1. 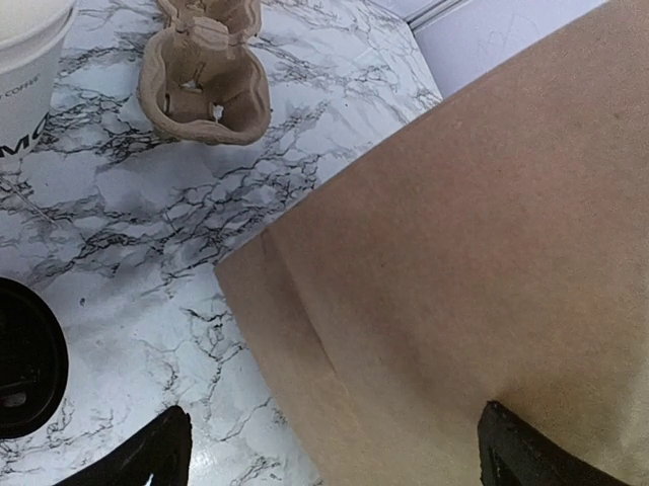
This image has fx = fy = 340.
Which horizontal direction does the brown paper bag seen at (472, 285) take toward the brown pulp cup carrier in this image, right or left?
left
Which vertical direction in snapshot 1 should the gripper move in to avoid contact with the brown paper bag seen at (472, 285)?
down
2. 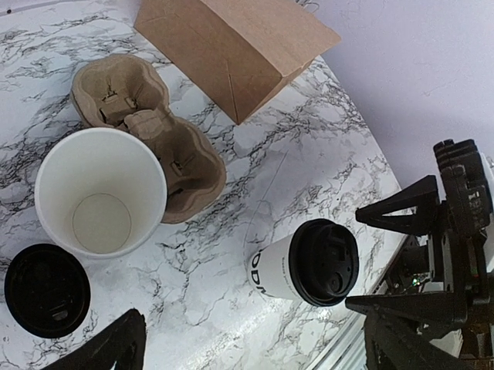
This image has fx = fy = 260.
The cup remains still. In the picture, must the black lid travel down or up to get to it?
up
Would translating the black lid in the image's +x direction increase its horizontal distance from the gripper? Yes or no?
no
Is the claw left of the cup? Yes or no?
no
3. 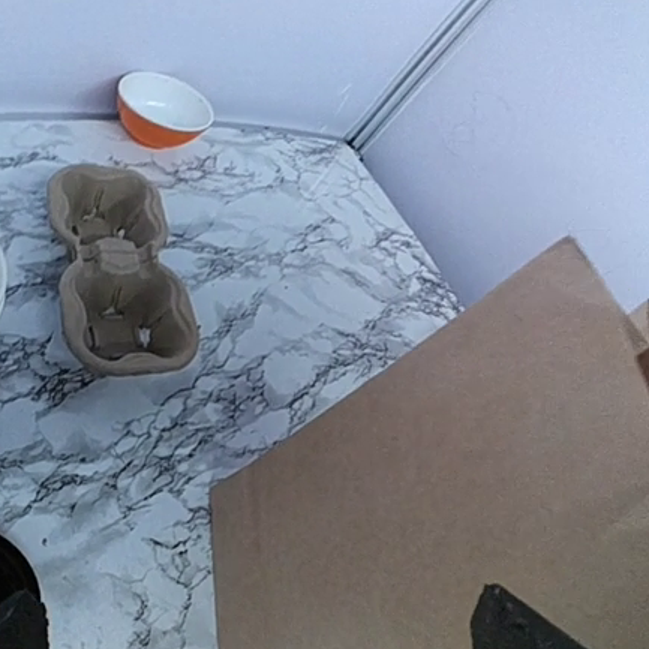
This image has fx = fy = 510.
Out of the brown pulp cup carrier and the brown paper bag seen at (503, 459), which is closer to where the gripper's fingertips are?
the brown paper bag
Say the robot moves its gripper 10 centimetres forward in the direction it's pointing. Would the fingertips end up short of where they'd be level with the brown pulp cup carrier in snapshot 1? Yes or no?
yes
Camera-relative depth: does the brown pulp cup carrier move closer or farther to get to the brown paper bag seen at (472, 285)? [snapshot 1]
closer
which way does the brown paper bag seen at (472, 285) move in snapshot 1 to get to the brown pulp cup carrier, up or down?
up
